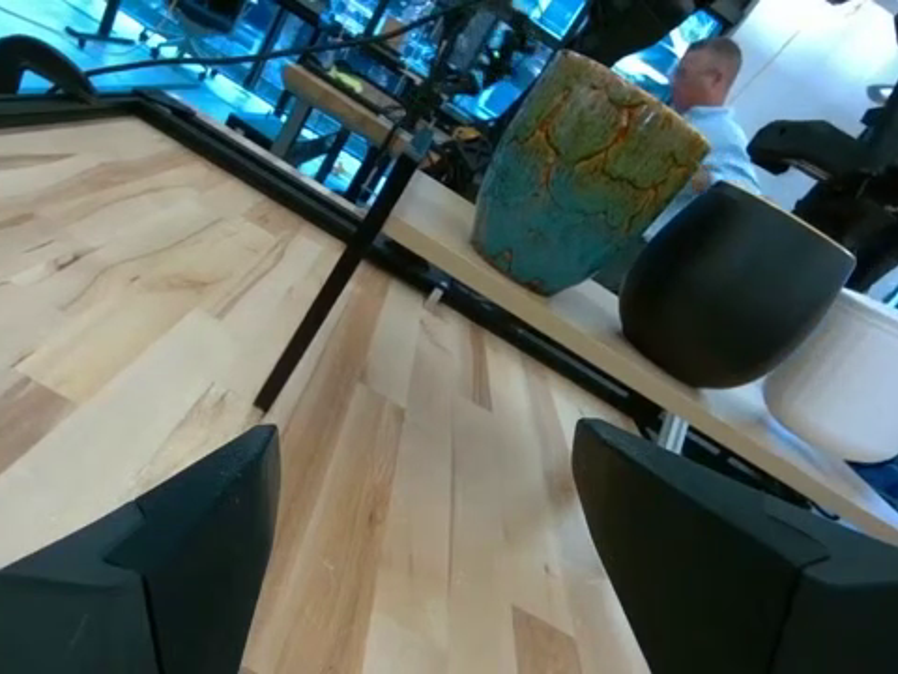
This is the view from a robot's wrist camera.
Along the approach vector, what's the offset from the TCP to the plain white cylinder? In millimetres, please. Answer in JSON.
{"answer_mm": 237}
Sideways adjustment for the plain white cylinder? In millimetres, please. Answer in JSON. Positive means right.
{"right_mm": 291}
